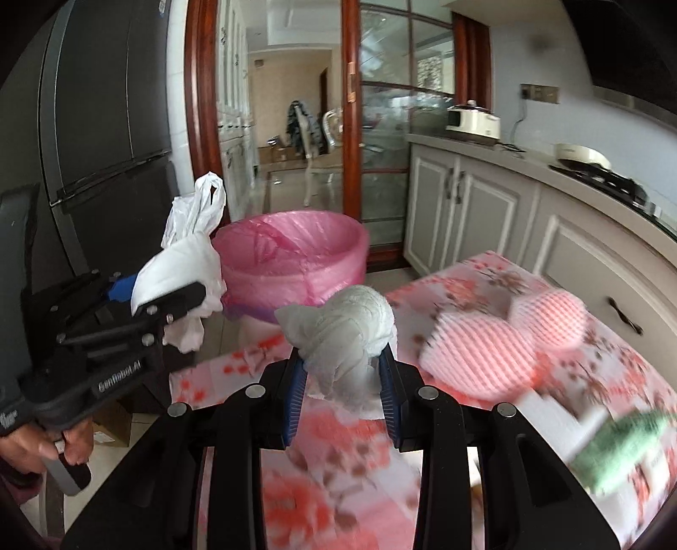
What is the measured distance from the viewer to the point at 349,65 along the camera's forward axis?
94.5 cm

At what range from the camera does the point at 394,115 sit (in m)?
1.19

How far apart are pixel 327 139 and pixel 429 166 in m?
2.61

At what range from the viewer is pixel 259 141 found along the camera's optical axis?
480.3cm

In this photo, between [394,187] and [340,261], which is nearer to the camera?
[340,261]

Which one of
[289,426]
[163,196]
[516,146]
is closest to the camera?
[289,426]

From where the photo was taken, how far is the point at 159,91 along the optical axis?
0.65 m

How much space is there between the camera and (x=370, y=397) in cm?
10.1

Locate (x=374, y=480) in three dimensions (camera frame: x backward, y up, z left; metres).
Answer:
(-0.171, -0.170, -0.028)

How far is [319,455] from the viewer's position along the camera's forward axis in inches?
7.62

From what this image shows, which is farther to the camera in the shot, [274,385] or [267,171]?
[267,171]

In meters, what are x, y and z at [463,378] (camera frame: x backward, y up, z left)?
(-0.217, -0.095, -0.117)

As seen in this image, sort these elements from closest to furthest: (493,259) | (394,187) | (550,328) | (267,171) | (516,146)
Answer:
1. (550,328)
2. (493,259)
3. (516,146)
4. (394,187)
5. (267,171)

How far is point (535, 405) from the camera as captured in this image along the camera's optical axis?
0.16 meters

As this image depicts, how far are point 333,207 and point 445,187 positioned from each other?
1722 mm

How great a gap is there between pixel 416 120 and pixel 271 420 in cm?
155.9

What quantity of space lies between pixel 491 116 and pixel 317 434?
1.36 meters

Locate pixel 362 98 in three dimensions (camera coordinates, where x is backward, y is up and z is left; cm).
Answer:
(-107.3, 89.9, -10.5)

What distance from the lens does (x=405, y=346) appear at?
0.988 ft

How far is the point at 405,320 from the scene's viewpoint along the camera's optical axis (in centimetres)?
33.7

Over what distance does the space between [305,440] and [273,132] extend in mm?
5796

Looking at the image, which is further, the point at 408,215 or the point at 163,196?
the point at 408,215

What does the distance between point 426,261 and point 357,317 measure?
3.944ft
